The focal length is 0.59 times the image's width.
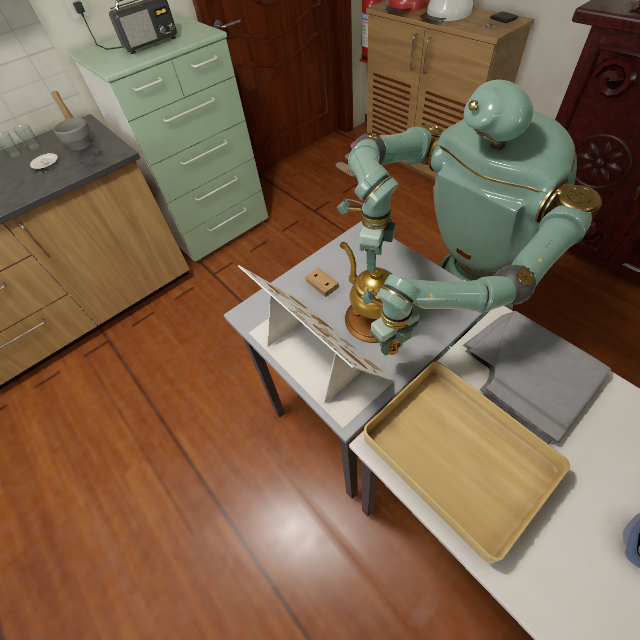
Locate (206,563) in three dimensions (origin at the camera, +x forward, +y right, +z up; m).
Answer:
(1.523, -0.443, -0.951)

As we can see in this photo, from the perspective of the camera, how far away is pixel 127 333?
2248mm

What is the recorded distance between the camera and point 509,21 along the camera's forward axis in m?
2.081

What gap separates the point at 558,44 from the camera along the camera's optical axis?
82.07 inches

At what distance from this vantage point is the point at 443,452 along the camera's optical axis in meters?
0.935

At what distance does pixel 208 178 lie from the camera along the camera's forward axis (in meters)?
2.228

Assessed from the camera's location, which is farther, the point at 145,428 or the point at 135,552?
the point at 145,428

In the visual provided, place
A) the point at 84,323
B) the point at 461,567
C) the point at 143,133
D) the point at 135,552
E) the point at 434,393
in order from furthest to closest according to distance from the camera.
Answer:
the point at 84,323
the point at 143,133
the point at 135,552
the point at 461,567
the point at 434,393

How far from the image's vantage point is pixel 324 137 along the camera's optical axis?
3.360 metres

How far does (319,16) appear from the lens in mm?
2694

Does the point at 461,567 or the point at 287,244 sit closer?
the point at 461,567

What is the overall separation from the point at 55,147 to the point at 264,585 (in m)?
2.140

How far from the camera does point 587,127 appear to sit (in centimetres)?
177.5

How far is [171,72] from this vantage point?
1.791 m

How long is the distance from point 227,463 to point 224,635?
0.605 meters

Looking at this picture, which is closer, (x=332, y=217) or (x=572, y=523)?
(x=572, y=523)

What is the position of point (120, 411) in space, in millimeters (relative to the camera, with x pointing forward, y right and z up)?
(1952, -999, -458)

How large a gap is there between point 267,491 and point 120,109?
1.818 metres

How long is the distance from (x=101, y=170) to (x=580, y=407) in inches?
77.32

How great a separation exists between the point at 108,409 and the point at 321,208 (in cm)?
183.9

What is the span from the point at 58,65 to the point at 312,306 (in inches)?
71.02

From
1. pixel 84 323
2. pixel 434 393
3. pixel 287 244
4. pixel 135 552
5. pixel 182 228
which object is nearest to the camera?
pixel 434 393

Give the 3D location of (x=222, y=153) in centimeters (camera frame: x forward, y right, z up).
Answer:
(219.7, -54.9, 93.8)
